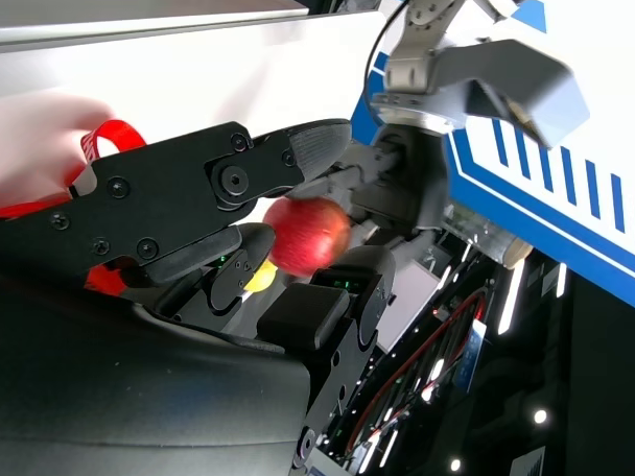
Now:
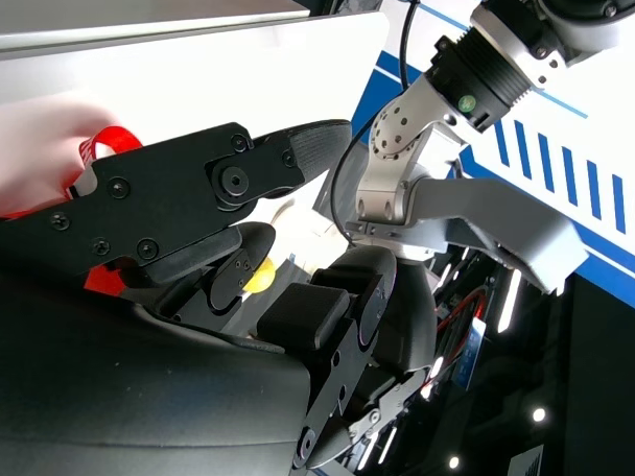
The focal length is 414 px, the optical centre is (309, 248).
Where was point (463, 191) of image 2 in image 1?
moved
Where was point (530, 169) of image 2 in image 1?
[528, 170]
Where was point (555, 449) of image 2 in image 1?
[556, 451]
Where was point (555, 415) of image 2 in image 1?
[556, 417]
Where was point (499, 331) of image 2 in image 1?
[500, 333]
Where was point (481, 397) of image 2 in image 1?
[482, 399]
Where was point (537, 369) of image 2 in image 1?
[538, 370]
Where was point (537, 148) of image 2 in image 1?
[536, 150]
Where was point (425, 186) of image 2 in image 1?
moved
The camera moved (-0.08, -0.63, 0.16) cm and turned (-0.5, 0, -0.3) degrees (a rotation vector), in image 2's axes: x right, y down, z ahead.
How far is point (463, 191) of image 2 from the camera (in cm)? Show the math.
In image 1: it moved, so can't triangulate
Estimated depth ≈ 25.0 cm
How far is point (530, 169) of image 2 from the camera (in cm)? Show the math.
In image 1: (528, 170)
Lens distortion: small
Corrected for the turn = (528, 170) rotated by (0.5, 0, 0.3) degrees = (529, 167)
Parallax in y = 167 - 169 = -2 px, too small to triangulate
Estimated depth ≈ 100.2 cm
